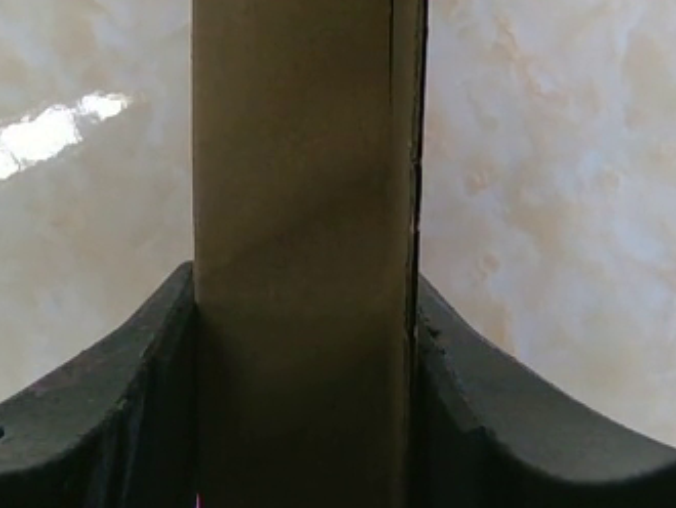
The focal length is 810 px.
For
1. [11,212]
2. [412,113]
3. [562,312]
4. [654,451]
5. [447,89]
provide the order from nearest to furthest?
[654,451] < [412,113] < [11,212] < [447,89] < [562,312]

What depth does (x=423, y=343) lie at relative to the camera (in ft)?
0.36

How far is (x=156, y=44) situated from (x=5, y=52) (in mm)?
44

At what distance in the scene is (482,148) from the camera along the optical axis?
0.875ft

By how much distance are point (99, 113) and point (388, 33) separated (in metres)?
0.15

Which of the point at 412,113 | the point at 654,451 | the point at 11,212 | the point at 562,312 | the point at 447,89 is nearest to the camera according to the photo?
the point at 654,451

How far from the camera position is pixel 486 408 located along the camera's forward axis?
0.09m

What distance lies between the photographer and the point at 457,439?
85mm

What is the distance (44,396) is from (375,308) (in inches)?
1.98

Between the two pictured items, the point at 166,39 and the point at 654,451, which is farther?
the point at 166,39

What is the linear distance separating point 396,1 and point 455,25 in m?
0.15

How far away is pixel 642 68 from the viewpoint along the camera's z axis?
0.28 meters

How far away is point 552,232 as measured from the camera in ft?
0.91

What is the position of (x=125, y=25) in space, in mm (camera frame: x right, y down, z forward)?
(-64, -68, 234)

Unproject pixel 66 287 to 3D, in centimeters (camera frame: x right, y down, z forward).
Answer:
(-8.2, 1.0, 24.2)

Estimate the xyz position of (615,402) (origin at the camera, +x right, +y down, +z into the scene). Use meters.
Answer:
(0.098, 0.052, 0.292)

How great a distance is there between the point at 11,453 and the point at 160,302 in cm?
5.5

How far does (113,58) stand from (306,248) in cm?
14.4

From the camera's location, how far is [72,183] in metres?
0.24

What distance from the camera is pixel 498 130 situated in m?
0.27

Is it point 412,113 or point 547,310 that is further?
point 547,310

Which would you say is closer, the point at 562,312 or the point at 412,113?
the point at 412,113

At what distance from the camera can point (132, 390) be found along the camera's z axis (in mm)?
88
